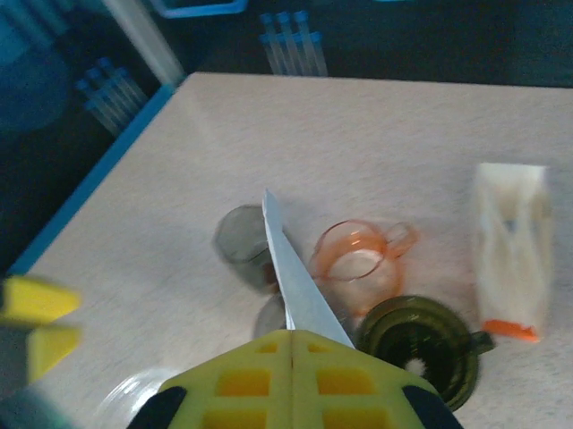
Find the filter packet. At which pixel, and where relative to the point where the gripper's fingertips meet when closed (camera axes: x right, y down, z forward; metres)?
[512, 247], offset (0.207, -0.008, 0.229)

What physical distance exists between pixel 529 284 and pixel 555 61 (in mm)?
365

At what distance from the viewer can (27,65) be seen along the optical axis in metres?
0.649

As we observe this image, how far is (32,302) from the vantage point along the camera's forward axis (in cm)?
32.2

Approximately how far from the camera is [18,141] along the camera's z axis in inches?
26.12

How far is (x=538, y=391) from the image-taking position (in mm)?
334

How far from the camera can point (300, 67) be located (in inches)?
28.02

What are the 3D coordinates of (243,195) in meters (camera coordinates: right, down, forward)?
(-0.076, -0.039, 0.594)

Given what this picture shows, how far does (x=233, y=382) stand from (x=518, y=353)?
1.278ft

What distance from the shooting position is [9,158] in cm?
65.7

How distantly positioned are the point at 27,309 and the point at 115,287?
10.03 inches

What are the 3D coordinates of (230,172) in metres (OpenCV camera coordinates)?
(-0.104, -0.083, 0.635)

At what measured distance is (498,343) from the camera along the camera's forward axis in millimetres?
365

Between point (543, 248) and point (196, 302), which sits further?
point (196, 302)

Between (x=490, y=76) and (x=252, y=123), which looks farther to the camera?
(x=252, y=123)

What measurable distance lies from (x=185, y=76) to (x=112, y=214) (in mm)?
440

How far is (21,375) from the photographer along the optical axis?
0.224m

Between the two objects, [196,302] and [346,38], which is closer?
[196,302]
